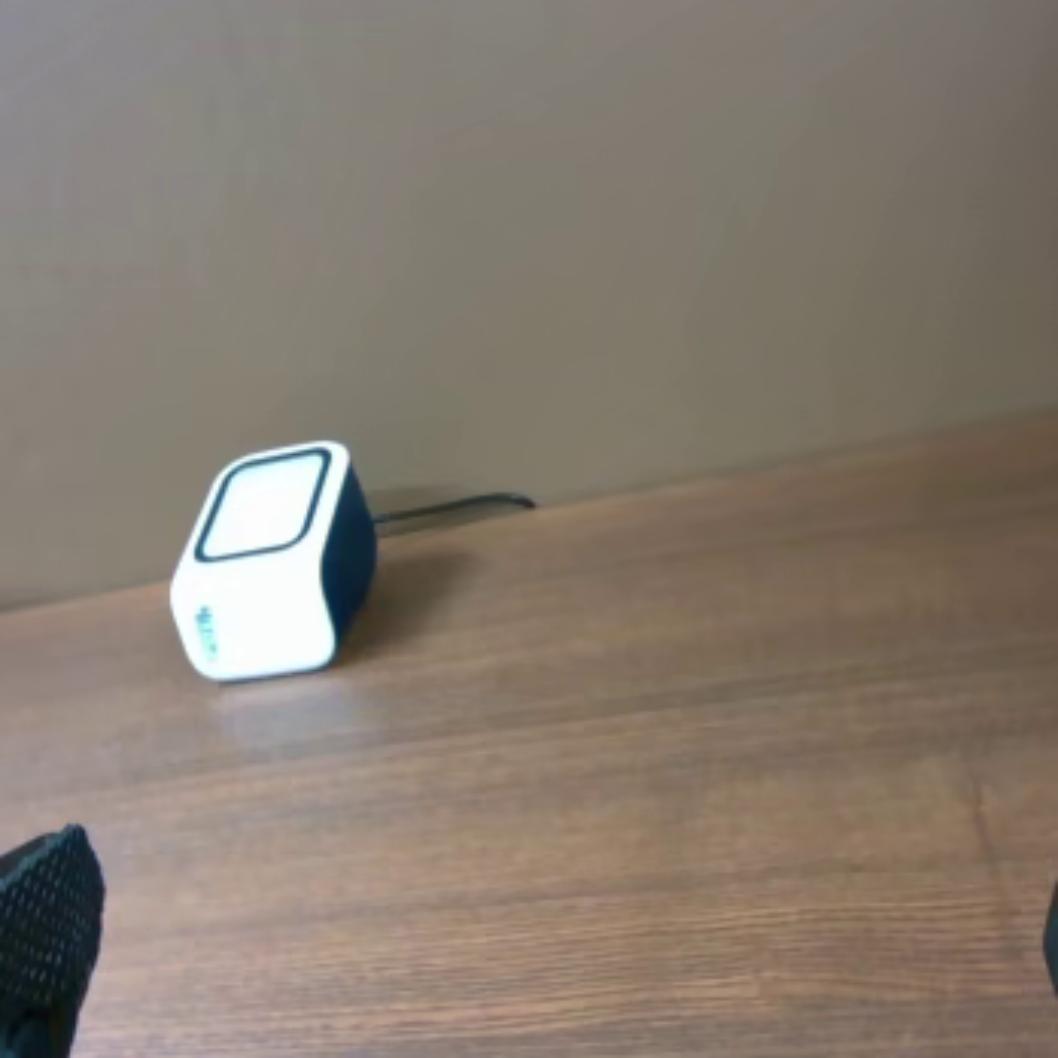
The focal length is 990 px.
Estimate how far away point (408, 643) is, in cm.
52.6
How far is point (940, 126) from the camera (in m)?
0.524
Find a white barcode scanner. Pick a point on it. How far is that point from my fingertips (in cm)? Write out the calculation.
Where the fingertips would meet: at (572, 884), depth ≈ 9.5 cm
White barcode scanner: at (275, 567), depth ≈ 51.1 cm
Forward = object depth - fingertip depth = 51.1 - 9.5 = 41.6 cm
Right of the fingertips ≈ -15.5 cm
Down from the fingertips ≈ -1.2 cm
Distance = sqrt(forward^2 + right^2 + down^2) = sqrt(41.6^2 + (-15.5)^2 + (-1.2)^2) = 44.4 cm
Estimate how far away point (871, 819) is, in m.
0.337
